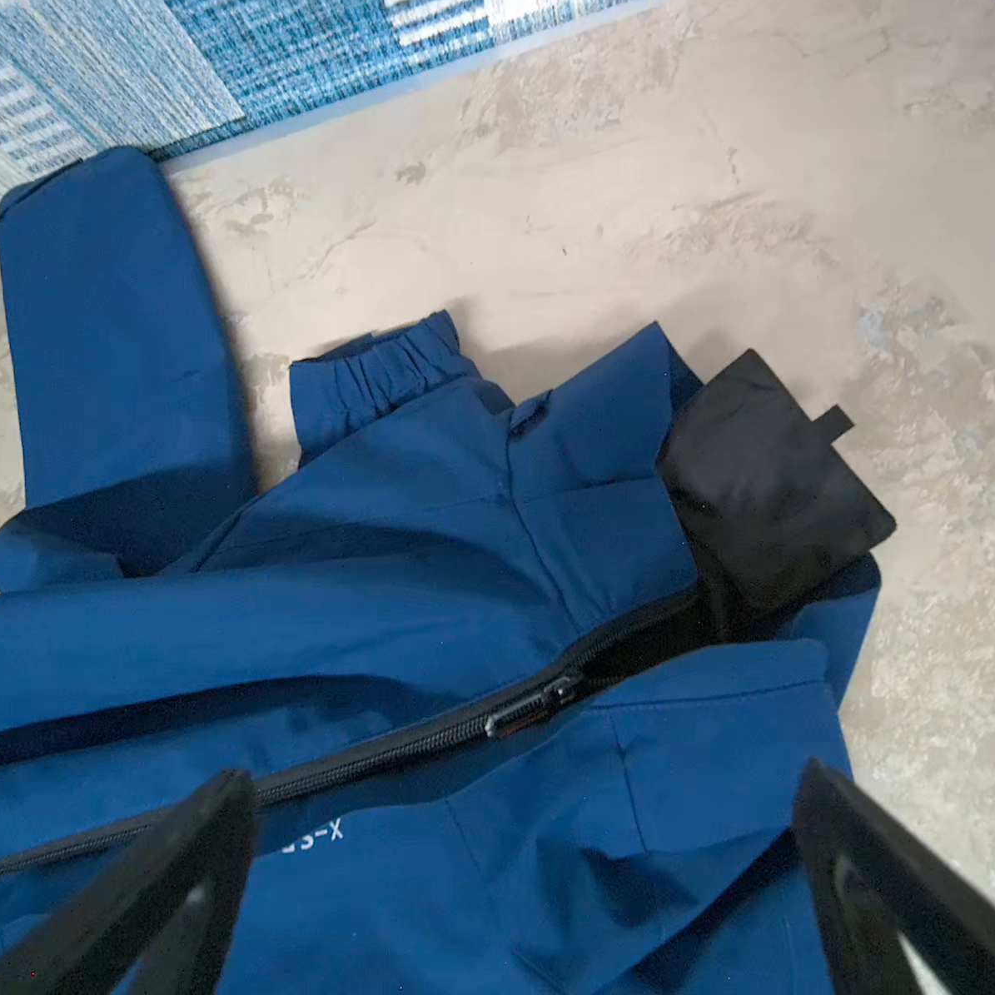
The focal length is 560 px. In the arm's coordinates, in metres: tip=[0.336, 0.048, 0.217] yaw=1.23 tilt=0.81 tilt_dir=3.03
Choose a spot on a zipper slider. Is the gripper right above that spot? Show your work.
Zipper slider: at (528, 714)
Where the gripper would land: (594, 745)
Offset right in the picture: about -0.026 m
Offset up in the picture: about 0.009 m
Picture right, in the arm's axes = (cos(yaw), sin(yaw)) = (cos(1.23), sin(1.23)) = (0.334, 0.942)
Picture up, in the arm's axes = (-sin(yaw), cos(yaw)) = (-0.942, 0.334)
Move = offset right * picture right + offset up * picture up = -0.026 * (0.334, 0.942) + 0.009 * (-0.942, 0.334) = (-0.017, -0.021) m
Goal = tip + move = (0.336, 0.048) + (-0.017, -0.021) = (0.319, 0.027) m
Distance to move = sqrt((-0.017)^2 + (-0.021)^2) = 0.027 m
Lined up (within 0.02 m)? 0.027 >= 0.02, so no
